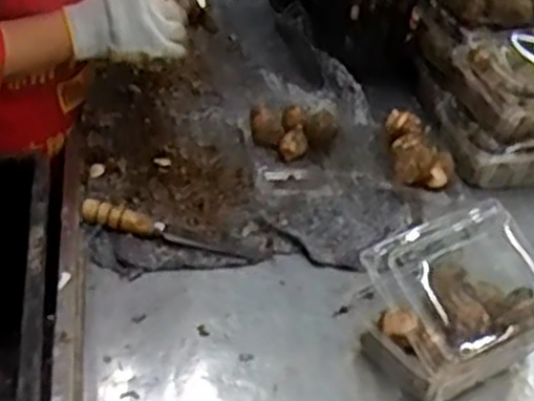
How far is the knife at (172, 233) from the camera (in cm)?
88.0
